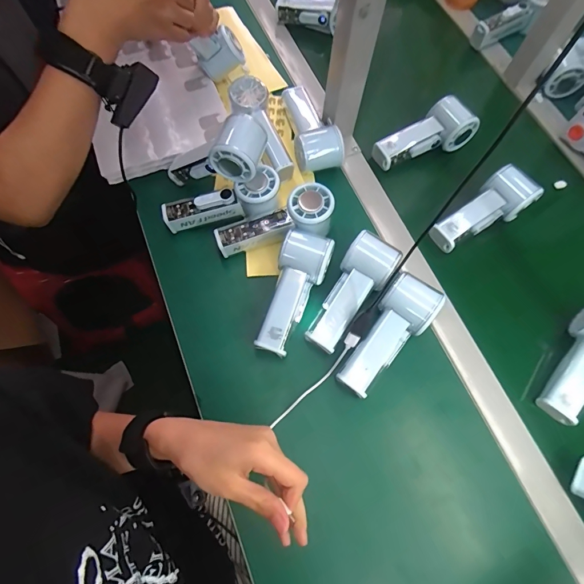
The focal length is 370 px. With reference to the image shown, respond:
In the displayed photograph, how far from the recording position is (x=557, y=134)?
592 millimetres

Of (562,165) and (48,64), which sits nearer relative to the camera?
(48,64)

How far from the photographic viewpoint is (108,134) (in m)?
0.440

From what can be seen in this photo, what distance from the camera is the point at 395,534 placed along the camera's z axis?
38.6 cm

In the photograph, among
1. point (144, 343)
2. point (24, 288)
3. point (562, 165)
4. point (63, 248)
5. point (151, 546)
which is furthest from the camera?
point (144, 343)

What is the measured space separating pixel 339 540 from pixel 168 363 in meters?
0.997

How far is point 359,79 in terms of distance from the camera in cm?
47.1

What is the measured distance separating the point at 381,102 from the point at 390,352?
2.557ft

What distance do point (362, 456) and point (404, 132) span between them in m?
0.449

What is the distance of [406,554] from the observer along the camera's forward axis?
37.9 centimetres

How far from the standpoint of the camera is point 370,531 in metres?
0.389

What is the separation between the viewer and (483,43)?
0.650 m

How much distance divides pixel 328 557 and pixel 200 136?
56.3 centimetres

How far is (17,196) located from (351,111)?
0.427m

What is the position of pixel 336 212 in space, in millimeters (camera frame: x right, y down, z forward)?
(70, -124, 574)

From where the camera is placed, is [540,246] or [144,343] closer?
[540,246]

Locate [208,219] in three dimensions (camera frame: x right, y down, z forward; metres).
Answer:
(-0.109, -0.096, 0.481)

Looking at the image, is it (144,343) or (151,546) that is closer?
(151,546)

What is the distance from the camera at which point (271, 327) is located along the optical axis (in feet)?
1.380

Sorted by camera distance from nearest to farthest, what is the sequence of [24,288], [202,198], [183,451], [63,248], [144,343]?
[183,451] → [202,198] → [63,248] → [24,288] → [144,343]

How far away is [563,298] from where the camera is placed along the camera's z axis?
0.716 meters

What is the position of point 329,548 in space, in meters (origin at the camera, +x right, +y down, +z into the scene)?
(0.039, 0.270, 0.384)

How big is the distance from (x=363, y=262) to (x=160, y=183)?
30.6 centimetres
